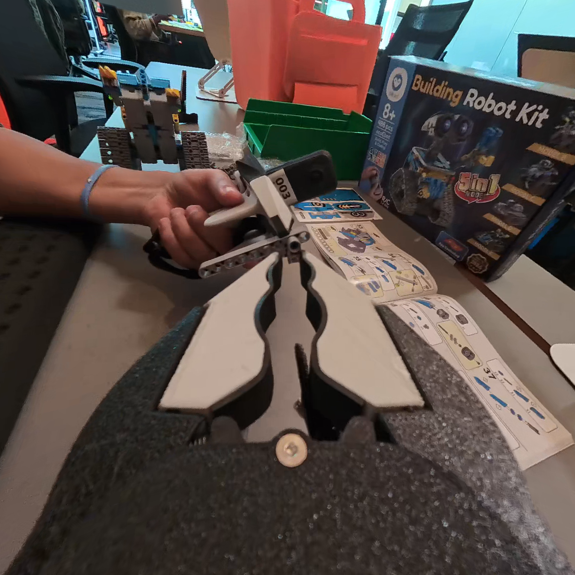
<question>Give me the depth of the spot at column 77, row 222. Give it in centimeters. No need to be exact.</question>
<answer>33</answer>
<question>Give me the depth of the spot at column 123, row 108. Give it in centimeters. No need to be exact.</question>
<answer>34</answer>
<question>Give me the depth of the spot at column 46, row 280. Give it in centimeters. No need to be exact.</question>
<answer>26</answer>
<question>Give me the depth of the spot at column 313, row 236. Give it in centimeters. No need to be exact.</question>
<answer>41</answer>
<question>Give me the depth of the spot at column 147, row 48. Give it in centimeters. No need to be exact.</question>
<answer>232</answer>
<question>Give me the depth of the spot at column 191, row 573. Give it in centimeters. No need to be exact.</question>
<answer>4</answer>
